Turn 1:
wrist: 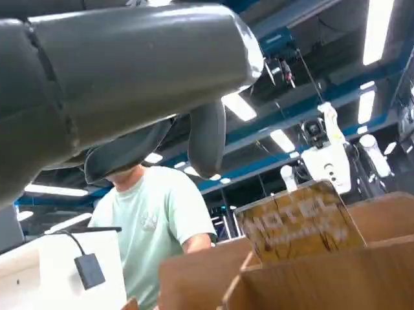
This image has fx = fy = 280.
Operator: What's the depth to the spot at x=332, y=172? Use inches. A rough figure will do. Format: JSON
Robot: {"value_in": 73}
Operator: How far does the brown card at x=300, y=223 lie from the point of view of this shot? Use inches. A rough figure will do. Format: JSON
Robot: {"value_in": 6}
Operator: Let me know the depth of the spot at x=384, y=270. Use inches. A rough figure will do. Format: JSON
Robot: {"value_in": 6}
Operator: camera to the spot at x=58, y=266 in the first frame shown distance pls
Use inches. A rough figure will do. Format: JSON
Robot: {"value_in": 22}
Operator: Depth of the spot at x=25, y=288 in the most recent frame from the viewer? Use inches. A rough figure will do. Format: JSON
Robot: {"value_in": 34}
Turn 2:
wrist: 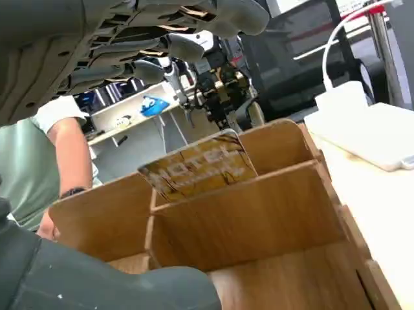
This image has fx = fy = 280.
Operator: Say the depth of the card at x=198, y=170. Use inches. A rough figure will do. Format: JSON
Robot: {"value_in": 6}
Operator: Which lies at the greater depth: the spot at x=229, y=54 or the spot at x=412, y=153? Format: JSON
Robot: {"value": "spot at x=229, y=54"}
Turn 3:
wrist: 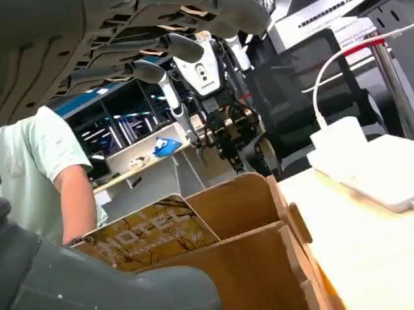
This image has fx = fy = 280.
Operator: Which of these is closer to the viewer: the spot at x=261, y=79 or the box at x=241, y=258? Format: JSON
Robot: {"value": "box at x=241, y=258"}
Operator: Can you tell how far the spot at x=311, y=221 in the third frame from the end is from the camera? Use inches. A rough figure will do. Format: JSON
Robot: {"value_in": 6}
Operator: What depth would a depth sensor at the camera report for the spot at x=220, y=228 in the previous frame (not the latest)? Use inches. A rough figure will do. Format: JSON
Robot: {"value_in": 6}
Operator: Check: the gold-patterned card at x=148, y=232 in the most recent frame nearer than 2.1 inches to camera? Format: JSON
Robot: {"value": false}
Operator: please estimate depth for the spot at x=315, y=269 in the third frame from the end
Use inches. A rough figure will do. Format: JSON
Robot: {"value_in": 6}
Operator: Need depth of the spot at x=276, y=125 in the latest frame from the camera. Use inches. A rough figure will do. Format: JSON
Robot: {"value_in": 50}
